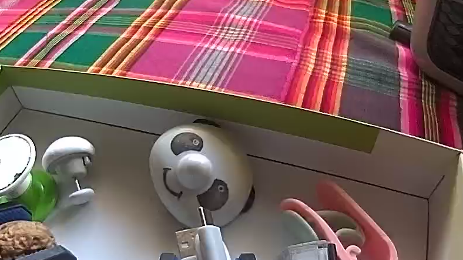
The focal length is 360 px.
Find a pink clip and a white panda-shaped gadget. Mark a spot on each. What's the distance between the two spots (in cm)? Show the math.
Pink clip: pixel (380, 253), depth: about 11.7 cm
White panda-shaped gadget: pixel (197, 165), depth: about 13.6 cm
Difference across the image: about 7.3 cm
Depth difference = 13.6 - 11.7 = 1.9 cm
Total distance = sqrt(difference across the image^2 + depth difference^2) = sqrt(7.3^2 + 1.9^2) = 7.5 cm
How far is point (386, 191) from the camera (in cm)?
14.8
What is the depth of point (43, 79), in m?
0.18
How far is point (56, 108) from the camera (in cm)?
19.4
